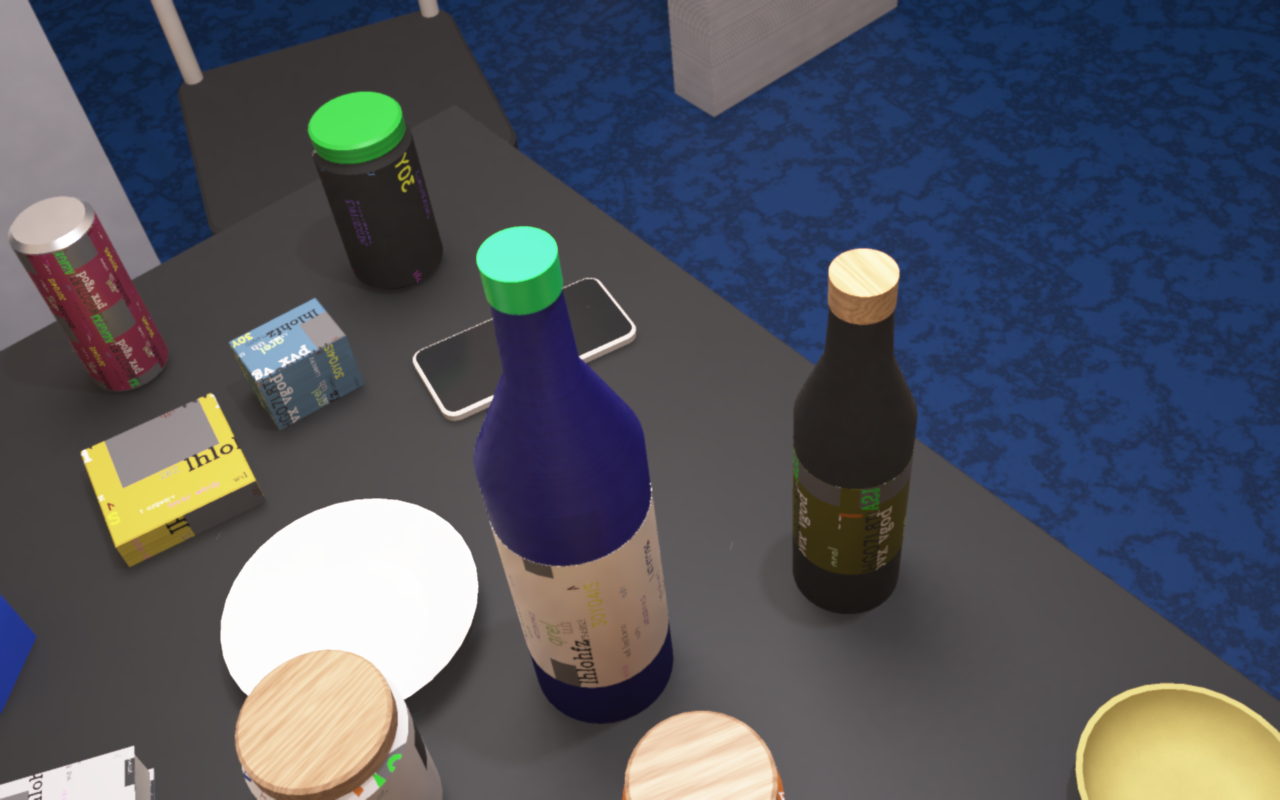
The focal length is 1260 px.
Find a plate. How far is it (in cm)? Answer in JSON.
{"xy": [354, 593], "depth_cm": 73.2}
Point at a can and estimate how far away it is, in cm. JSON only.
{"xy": [89, 292], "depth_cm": 79.4}
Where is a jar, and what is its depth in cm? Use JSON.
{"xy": [376, 189], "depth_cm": 83.4}
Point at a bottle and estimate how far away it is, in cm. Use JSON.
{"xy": [569, 498], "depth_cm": 52.5}
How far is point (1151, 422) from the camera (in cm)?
192.1
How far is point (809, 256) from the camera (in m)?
2.230
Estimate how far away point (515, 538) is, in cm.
55.1
